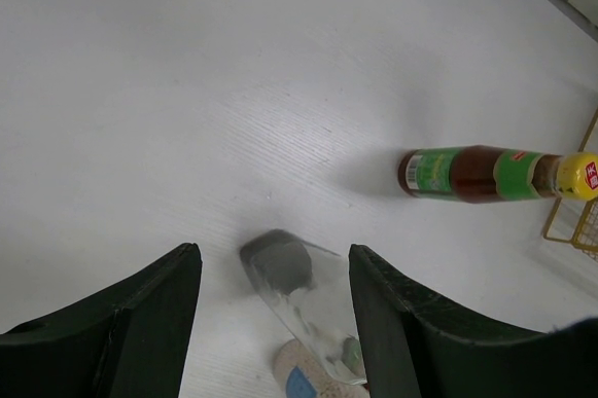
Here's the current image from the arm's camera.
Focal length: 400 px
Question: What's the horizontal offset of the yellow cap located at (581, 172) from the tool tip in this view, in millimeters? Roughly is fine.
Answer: That's 199 millimeters to the right.

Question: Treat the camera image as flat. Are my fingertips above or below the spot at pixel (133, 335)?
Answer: In the camera image, the fingertips are above the spot at pixel (133, 335).

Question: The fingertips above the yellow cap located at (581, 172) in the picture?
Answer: No.

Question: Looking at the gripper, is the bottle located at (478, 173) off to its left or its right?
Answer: Should be right.

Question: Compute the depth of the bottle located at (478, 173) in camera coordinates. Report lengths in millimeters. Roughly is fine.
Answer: Estimated at 333 millimeters.

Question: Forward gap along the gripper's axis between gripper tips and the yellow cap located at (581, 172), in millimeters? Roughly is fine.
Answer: Something like 103 millimeters.

